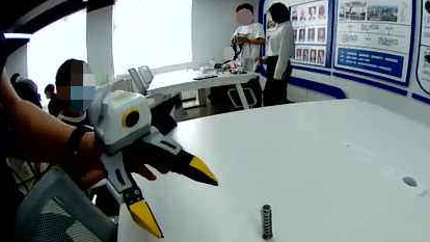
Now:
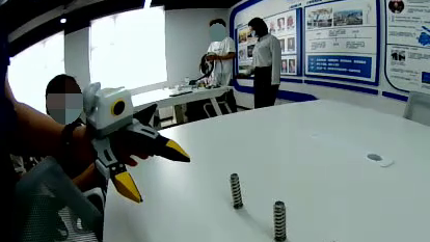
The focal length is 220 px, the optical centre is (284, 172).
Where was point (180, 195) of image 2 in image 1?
[201, 213]
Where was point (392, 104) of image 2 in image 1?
[421, 108]
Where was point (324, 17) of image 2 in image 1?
[357, 10]
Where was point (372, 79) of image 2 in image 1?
[402, 79]
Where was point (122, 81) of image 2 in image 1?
[145, 59]
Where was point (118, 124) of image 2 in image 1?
[132, 136]
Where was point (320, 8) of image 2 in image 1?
[354, 1]
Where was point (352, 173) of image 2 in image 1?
[387, 201]
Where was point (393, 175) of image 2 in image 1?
[426, 205]
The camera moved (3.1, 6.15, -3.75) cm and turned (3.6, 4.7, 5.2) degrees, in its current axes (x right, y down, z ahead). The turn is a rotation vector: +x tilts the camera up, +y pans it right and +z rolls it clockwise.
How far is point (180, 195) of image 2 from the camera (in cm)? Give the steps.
Match in image 1: (201, 213)
Lens distortion: too large to triangulate
Estimated depth ~ 36.9 cm
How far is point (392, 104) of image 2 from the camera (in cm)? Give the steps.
Match in image 1: (421, 108)
Lens distortion: too large to triangulate
Estimated depth ~ 197.2 cm
